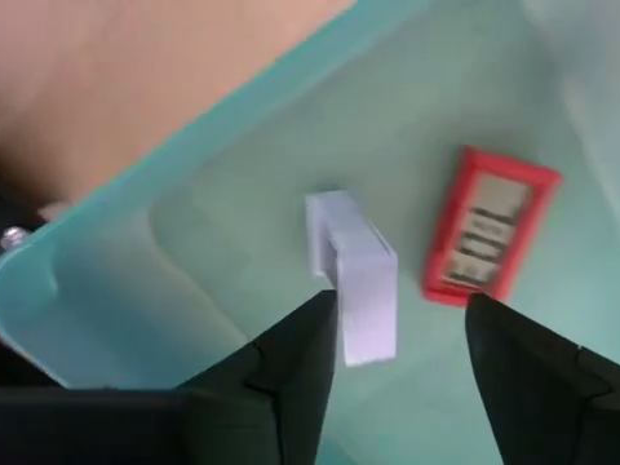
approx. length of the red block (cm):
6
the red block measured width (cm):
4
